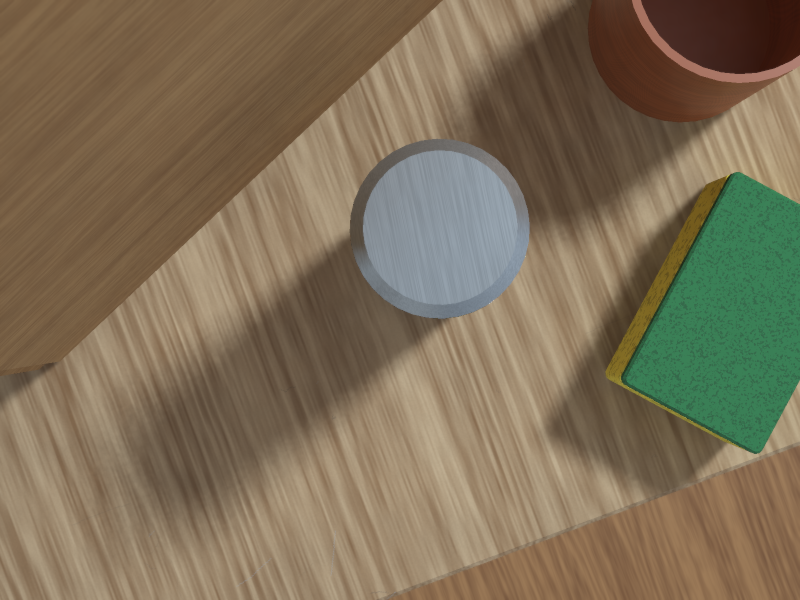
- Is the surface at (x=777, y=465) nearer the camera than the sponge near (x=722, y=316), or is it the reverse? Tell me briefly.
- The sponge near (x=722, y=316) is closer to the camera.
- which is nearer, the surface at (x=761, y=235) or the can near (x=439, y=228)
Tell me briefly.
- The can near (x=439, y=228) is nearer.
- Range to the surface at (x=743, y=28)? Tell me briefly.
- Roughly 45cm from the viewpoint.
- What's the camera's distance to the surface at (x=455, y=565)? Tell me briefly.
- Estimated at 45cm.
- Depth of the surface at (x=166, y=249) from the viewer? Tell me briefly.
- It's 44cm away.
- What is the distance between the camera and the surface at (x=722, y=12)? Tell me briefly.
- The camera is 45cm from the surface at (x=722, y=12).
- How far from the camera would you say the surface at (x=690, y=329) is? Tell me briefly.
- Close to 42cm.
